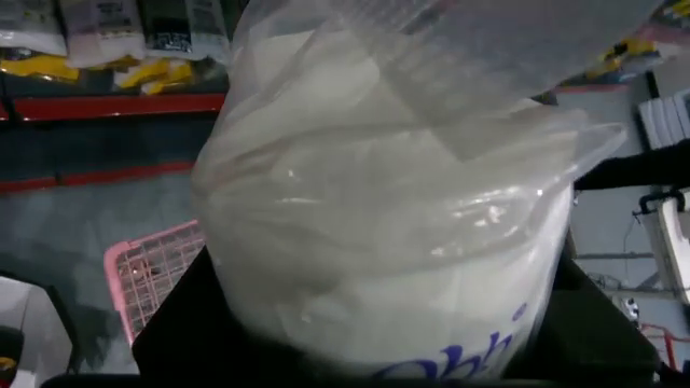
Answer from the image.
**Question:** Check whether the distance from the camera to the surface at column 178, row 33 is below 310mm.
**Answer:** nope

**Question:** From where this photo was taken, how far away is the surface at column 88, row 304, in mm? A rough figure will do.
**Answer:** about 995mm

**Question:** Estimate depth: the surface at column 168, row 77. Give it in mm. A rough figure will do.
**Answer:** about 669mm

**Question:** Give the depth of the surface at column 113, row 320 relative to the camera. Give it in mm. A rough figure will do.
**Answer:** about 1013mm

